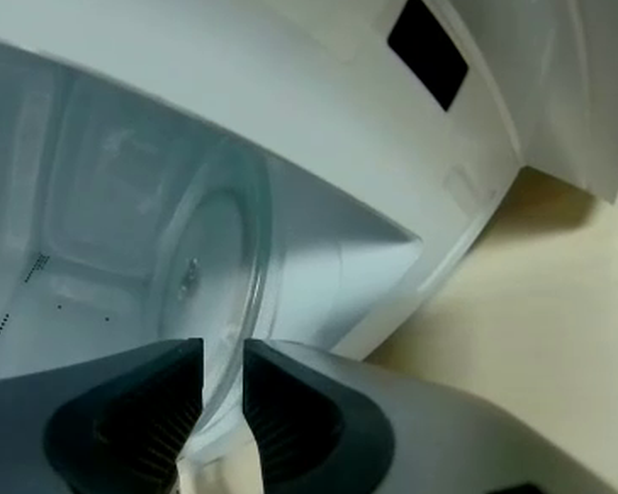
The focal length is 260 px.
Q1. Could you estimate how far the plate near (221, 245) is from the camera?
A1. Around 17.6 cm.

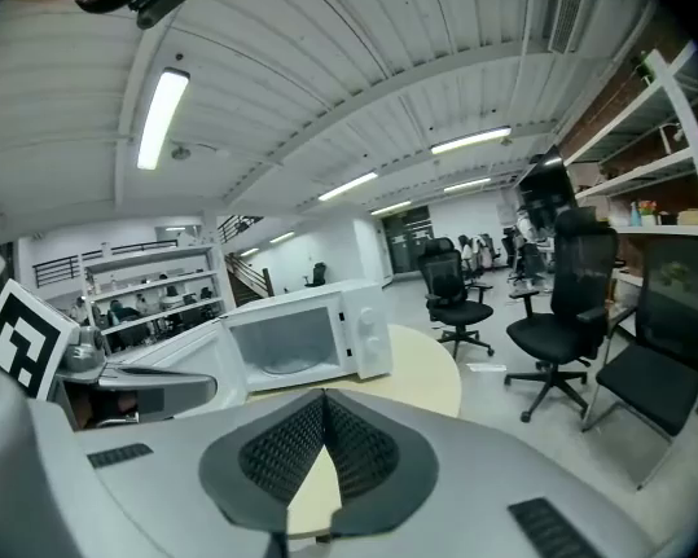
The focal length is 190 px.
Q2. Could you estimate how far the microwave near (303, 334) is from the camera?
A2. Around 74.7 cm.

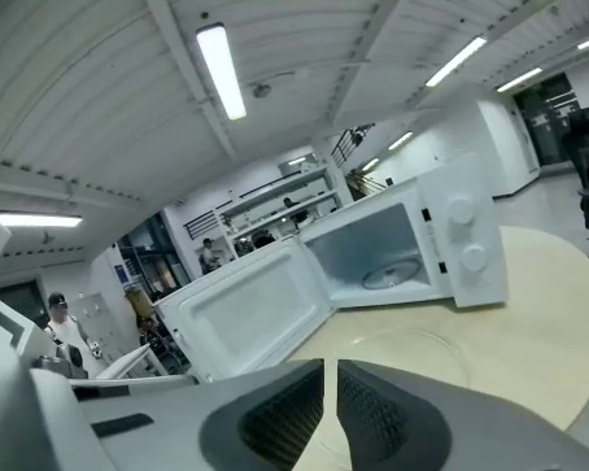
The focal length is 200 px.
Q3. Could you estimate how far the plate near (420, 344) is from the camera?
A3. Around 25.0 cm.

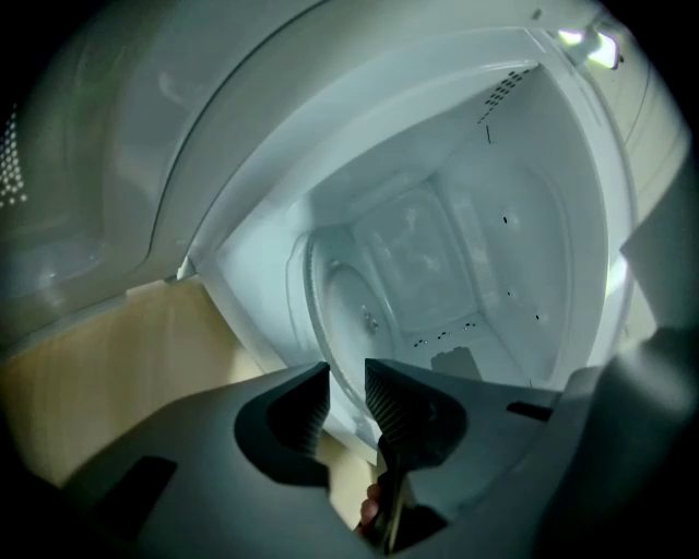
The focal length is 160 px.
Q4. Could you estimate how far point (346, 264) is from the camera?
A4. Around 21.4 cm.

